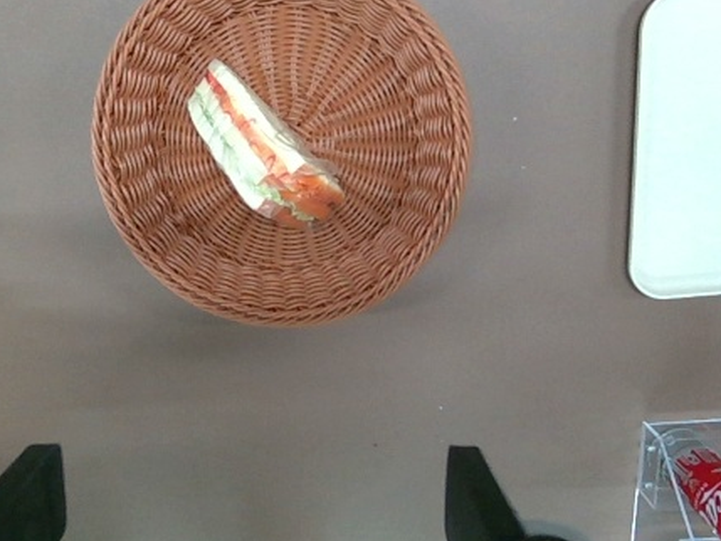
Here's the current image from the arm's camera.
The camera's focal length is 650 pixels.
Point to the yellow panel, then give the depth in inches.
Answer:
Not in frame
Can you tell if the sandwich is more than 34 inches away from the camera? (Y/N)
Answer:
N
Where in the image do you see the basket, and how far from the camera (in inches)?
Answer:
column 404, row 52, 20.1 inches
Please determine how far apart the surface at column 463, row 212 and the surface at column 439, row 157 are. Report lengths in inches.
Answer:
3.0
